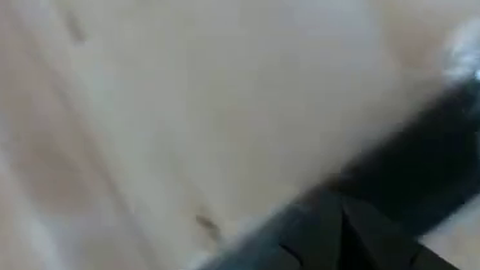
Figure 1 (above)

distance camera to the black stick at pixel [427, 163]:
10.8 cm
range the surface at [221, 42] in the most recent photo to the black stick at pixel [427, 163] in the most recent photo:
6.8 cm
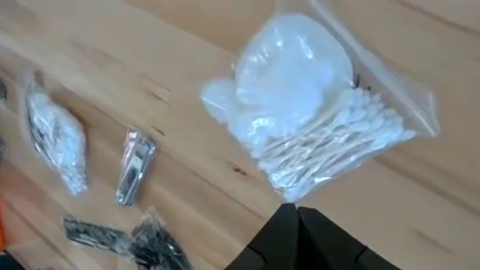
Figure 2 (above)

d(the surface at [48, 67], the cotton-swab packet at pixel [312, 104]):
27.9 cm
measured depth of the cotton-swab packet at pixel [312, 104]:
16.3 cm
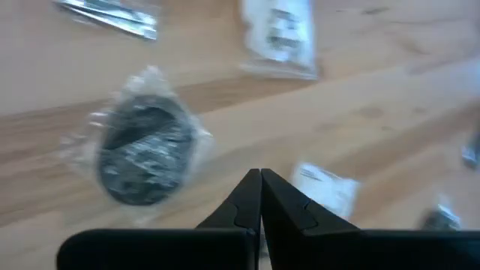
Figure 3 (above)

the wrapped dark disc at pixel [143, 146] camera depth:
20.6 cm
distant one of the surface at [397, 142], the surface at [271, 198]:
The surface at [397, 142]
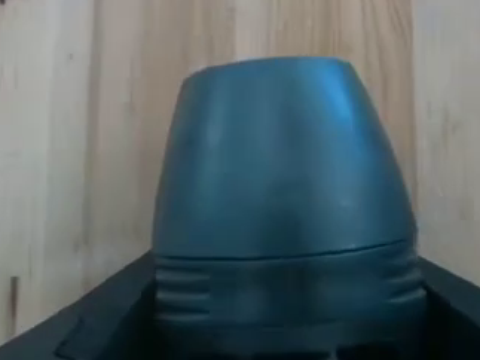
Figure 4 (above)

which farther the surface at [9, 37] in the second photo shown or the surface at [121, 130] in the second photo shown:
The surface at [9, 37] in the second photo shown
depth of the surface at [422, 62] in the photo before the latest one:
36.7 cm
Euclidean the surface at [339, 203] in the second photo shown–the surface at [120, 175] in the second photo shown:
20.9 cm
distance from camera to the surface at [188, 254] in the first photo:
13.9 cm
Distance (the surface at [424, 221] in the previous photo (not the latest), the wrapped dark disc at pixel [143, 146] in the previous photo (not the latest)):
37.5 cm
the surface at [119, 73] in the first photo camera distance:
13.8 cm
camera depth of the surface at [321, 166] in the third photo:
28.0 cm
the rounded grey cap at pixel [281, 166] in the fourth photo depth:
7.5 cm
